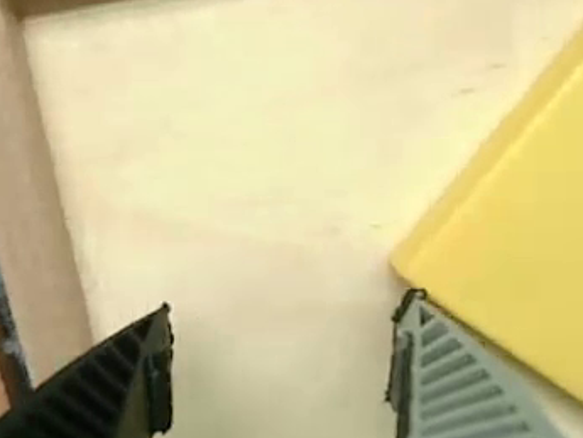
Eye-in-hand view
Euclidean point (340, 242)–point (120, 247) (centimetres): 3.7
point (340, 242) range from camera (centimetres): 13.1
viewer distance to point (492, 433) (centimetres): 9.6
depth reading for point (245, 215) (centimetres): 12.8
point (120, 247) depth (from camera) (centimetres): 12.7
point (10, 95) distance from point (289, 39) (centimetres): 4.4
point (10, 95) distance to camera (centimetres): 11.1
point (17, 220) depth estimate (centimetres): 11.7
